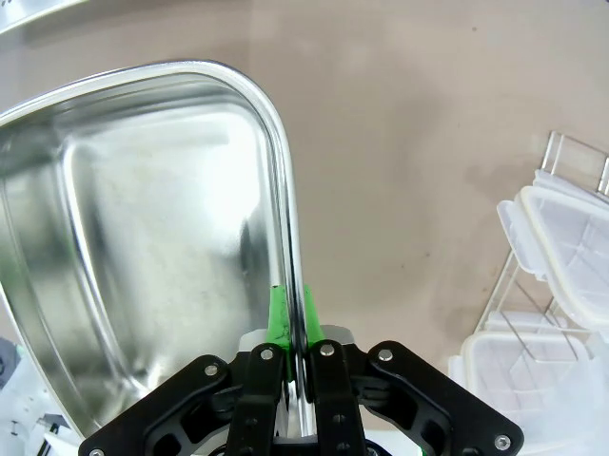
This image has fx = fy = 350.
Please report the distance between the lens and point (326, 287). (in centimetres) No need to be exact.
33
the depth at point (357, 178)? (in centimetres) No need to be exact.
29
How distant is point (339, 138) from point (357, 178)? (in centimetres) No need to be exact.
4
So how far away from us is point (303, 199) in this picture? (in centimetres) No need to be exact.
30
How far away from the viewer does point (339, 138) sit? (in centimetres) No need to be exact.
27
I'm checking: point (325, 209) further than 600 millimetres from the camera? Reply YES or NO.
NO.
